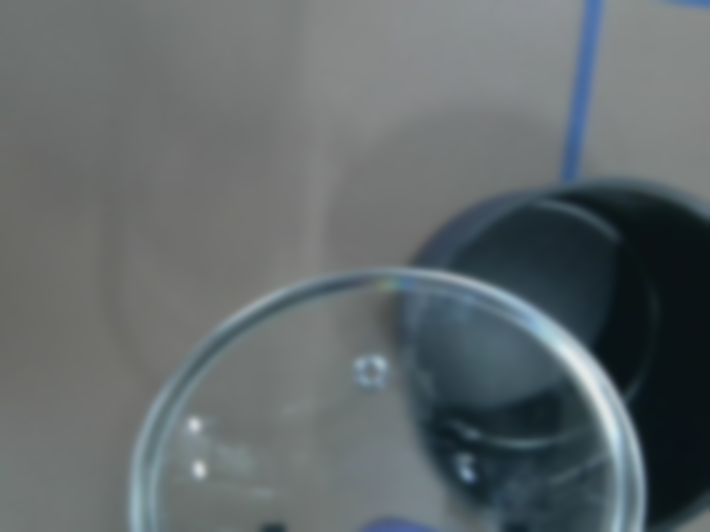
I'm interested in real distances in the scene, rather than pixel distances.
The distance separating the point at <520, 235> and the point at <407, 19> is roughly 0.134 metres.
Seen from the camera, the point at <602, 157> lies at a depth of 0.294 metres.
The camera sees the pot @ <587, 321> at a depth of 0.299 metres.
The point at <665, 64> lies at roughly 0.287 metres from the camera.
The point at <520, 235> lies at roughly 0.289 metres from the camera.
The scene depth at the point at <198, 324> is 0.302 metres.
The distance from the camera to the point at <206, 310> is 0.301 metres.
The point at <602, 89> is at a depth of 0.288 metres.
